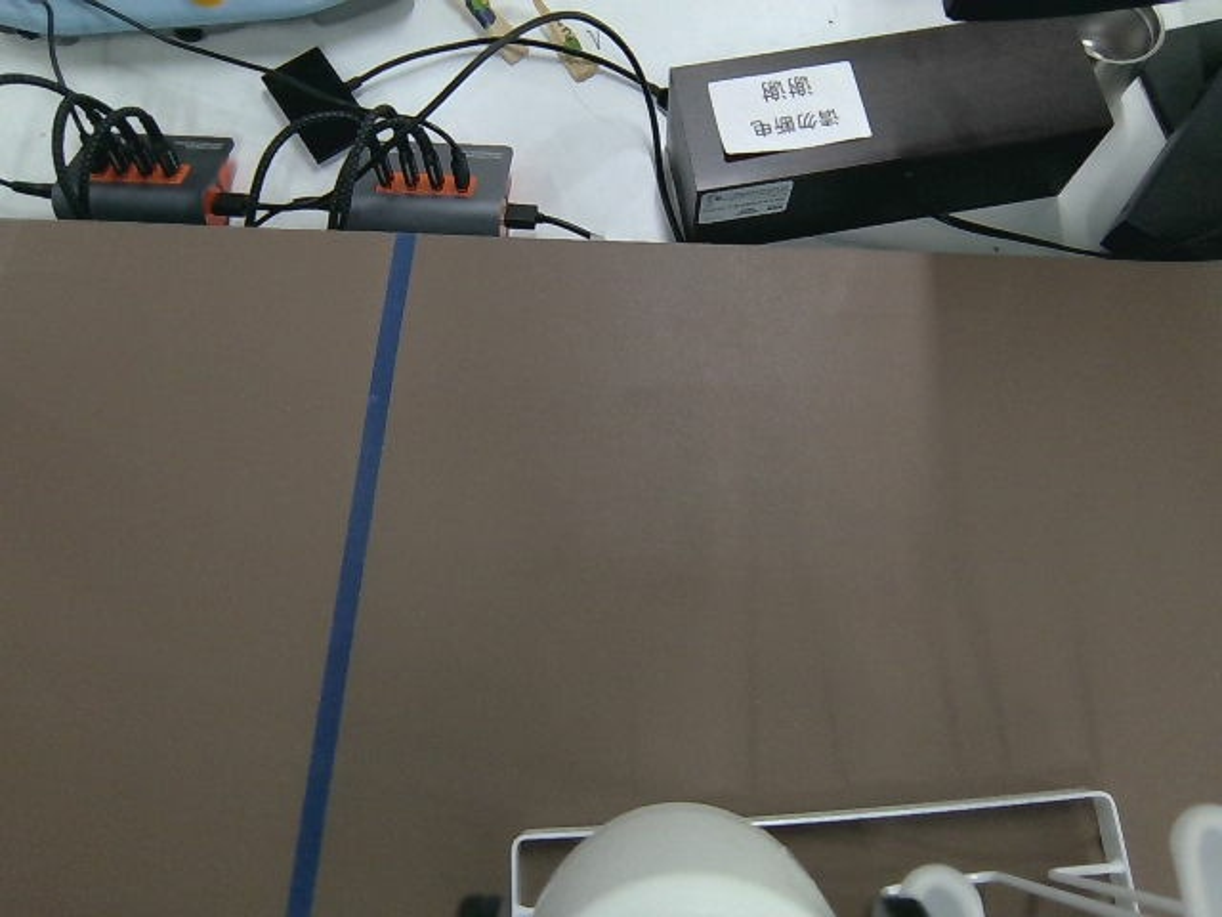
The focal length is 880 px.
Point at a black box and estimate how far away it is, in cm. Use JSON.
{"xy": [986, 113], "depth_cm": 47.5}
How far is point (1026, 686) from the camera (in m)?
0.357
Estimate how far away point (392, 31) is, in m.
0.581
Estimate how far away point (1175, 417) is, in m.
0.386
